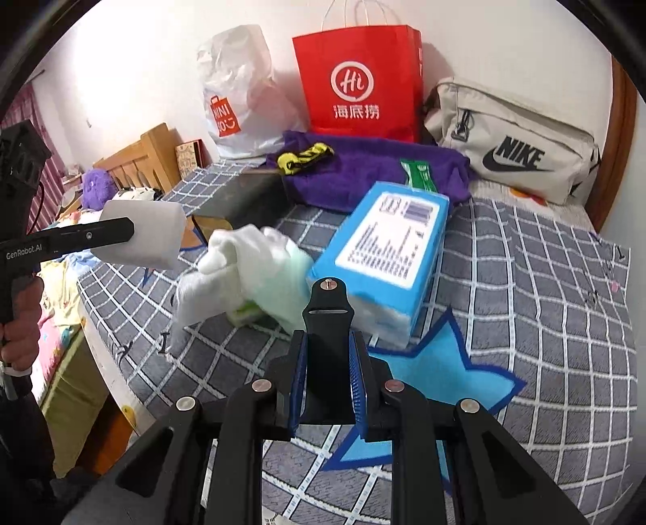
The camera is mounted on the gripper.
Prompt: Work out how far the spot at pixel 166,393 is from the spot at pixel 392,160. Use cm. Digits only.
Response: 49

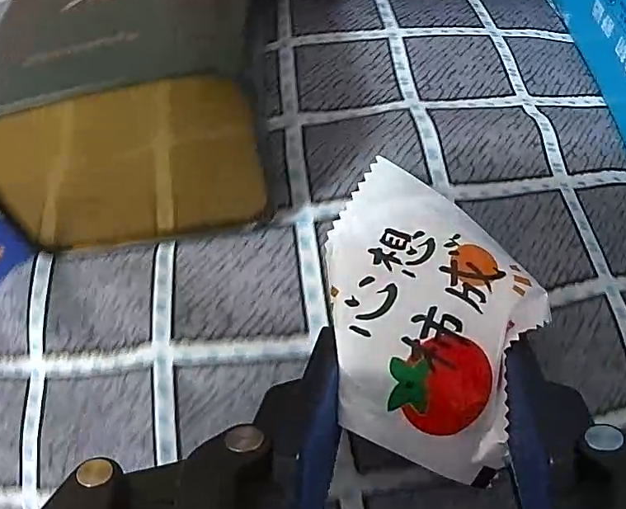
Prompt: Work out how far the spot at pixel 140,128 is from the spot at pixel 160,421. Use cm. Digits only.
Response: 7

